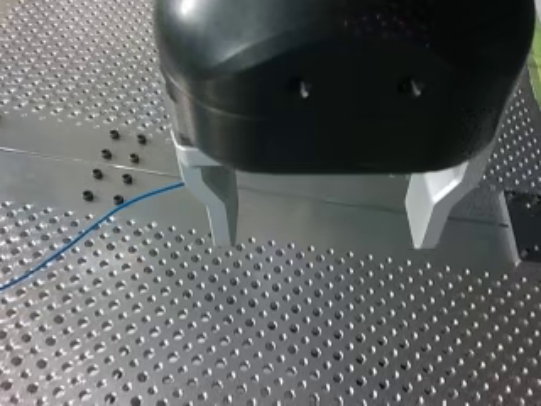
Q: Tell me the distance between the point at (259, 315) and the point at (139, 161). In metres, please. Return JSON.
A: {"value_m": 0.220}
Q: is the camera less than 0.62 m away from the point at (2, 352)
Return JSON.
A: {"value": true}
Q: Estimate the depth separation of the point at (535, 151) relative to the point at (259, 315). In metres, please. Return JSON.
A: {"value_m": 0.181}
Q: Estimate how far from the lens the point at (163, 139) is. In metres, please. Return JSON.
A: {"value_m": 0.586}
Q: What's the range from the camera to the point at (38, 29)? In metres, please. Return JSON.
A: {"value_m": 0.687}
